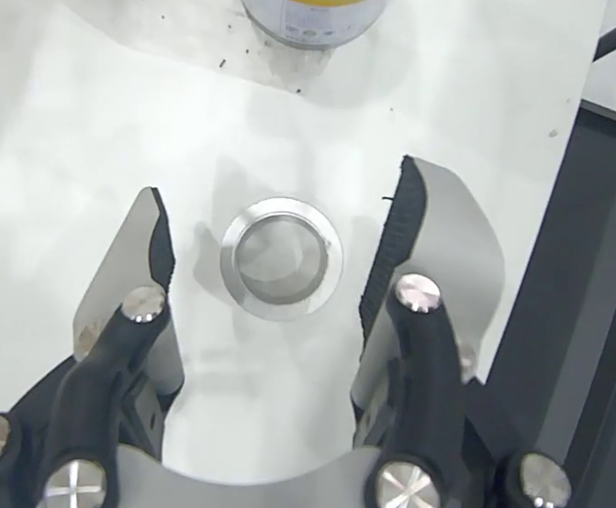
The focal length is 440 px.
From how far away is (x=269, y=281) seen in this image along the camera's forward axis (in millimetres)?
188

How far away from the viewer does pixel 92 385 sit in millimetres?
71

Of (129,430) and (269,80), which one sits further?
(269,80)

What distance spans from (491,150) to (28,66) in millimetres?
205

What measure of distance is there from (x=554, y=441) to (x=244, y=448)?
0.55 meters

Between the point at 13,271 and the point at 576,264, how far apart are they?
63.1 cm

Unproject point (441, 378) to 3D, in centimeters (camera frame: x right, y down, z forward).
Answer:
(2.1, 2.0, 7.5)

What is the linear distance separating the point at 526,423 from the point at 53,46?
651 millimetres

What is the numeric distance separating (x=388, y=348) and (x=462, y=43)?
6.16 inches

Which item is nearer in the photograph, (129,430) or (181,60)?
(129,430)

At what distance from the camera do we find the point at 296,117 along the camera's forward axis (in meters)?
0.18

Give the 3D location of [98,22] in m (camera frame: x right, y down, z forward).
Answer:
(-0.092, -0.100, 0.170)

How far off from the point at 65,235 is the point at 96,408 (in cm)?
13.7

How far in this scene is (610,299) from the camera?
598mm

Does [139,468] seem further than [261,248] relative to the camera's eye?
No

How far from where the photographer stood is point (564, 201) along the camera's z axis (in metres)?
0.59

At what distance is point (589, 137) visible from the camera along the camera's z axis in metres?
0.59

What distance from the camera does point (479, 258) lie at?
0.09 m

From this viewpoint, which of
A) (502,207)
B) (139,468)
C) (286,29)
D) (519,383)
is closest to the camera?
(139,468)

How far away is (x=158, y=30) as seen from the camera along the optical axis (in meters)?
0.17

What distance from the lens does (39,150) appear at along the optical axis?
0.572 feet

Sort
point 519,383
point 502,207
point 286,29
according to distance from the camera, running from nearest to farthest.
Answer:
point 286,29 → point 502,207 → point 519,383

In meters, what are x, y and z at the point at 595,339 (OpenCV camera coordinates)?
(0.364, 0.109, 0.599)
